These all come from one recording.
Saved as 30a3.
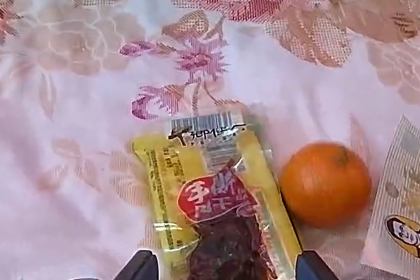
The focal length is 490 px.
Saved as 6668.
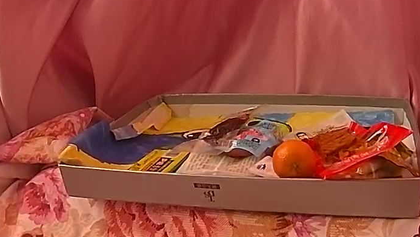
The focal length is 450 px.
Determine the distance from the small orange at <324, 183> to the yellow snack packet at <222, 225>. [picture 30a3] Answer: 42 millimetres.
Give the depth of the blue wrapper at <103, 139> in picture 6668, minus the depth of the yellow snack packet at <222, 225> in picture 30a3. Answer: 329 millimetres.
